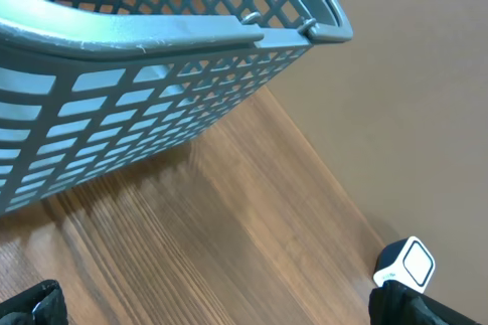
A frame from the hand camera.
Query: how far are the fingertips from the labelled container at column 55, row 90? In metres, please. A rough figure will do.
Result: About 0.12 metres.
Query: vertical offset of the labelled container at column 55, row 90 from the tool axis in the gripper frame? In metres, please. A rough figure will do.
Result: Up: 0.05 metres.
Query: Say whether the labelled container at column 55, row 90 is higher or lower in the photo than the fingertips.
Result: Higher.
